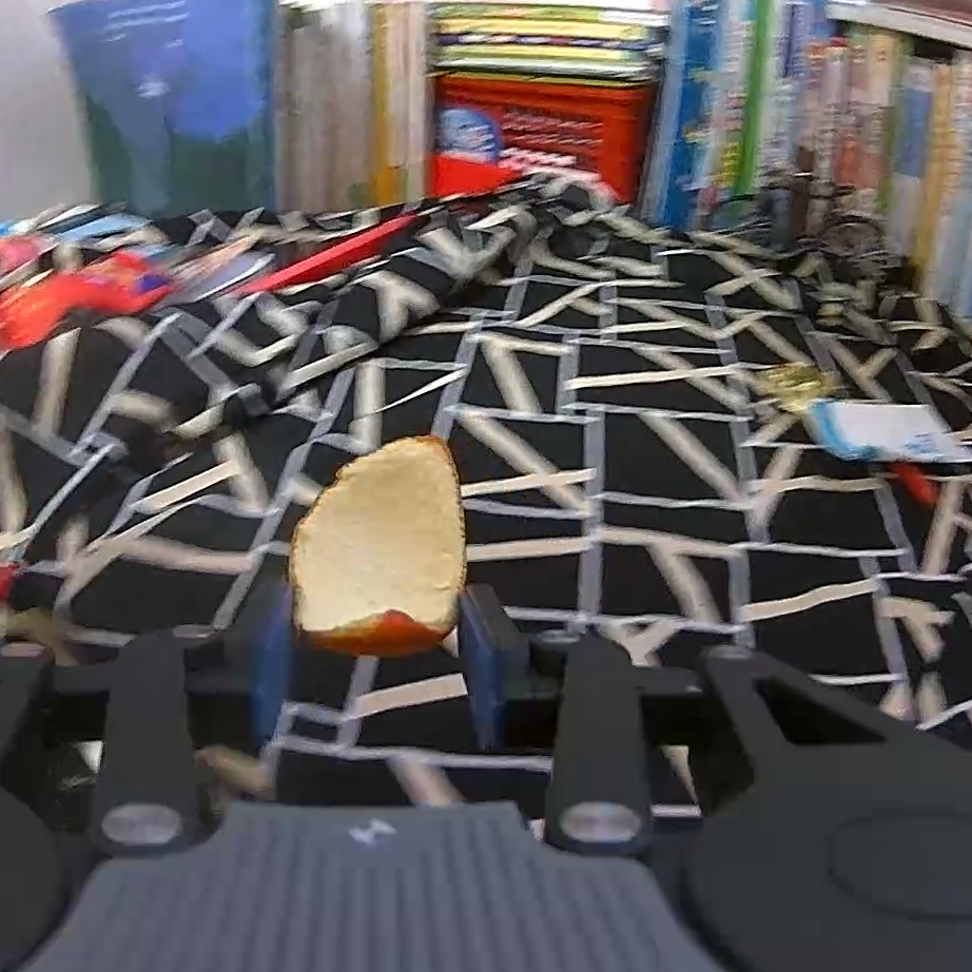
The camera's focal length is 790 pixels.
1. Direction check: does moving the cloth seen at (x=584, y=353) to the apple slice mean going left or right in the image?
left
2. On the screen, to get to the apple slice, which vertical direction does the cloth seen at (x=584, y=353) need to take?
down
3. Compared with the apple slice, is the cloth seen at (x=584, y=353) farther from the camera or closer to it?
farther
